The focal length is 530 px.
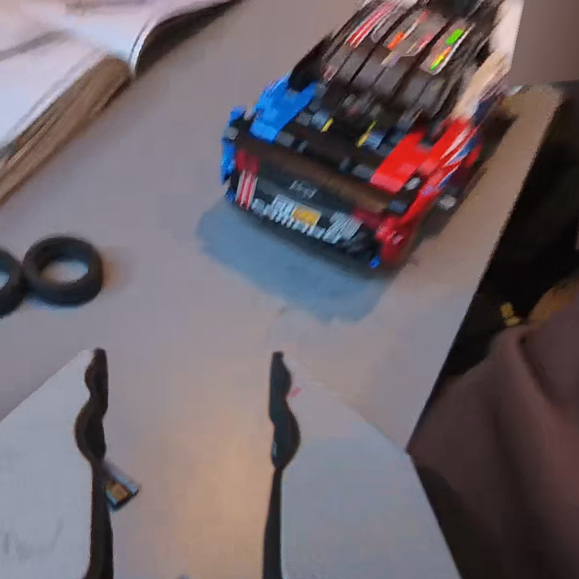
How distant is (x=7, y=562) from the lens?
0.062m

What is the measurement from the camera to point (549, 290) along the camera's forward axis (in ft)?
4.064

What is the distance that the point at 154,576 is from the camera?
19.7 centimetres

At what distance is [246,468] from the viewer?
24.2 cm

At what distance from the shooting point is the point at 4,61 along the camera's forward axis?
0.360m

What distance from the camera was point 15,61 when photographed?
1.185 feet

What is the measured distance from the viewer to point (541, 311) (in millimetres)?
1340

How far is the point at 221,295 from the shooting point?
0.312m

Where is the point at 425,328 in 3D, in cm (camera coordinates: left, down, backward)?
(-7.5, 2.9, -33.3)

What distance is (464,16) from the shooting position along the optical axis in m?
0.429

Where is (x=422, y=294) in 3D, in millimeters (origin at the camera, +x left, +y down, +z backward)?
(-77, 9, -351)
